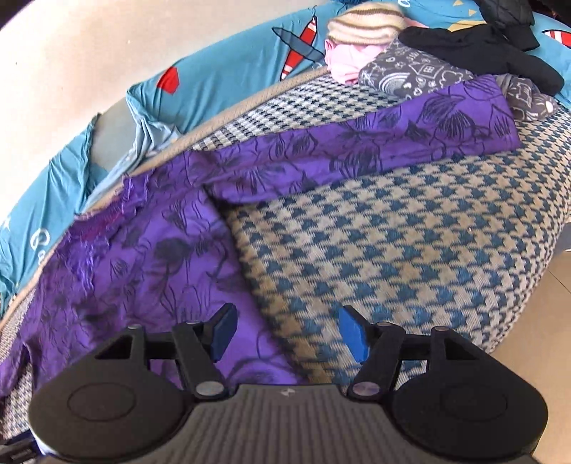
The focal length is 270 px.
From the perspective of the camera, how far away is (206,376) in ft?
0.20

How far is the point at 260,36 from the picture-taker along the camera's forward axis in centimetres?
45.9

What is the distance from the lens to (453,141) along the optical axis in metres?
0.23

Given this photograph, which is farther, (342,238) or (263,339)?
(342,238)

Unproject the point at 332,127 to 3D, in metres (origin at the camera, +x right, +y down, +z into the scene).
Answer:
(0.061, -0.161, 0.329)

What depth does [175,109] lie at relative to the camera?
1.531 ft

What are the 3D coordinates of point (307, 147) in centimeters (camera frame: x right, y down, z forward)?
(2.6, -12.9, 32.7)

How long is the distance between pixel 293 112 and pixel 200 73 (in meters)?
0.25

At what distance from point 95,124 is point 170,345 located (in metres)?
0.58

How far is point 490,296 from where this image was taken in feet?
0.53

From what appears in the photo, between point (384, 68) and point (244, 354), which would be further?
point (384, 68)

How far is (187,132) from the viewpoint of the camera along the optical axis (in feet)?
1.62

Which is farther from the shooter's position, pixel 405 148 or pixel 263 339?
pixel 405 148

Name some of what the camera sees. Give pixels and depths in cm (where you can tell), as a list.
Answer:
- pink cloth (344, 64): 42.7 cm
- folded grey printed cloth (414, 76): 28.5 cm
- striped cream knit (363, 21)

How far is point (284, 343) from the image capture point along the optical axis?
190 millimetres

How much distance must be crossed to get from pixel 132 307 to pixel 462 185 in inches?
14.58

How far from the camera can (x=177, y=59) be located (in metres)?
0.48

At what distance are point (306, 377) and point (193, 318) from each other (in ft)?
0.39
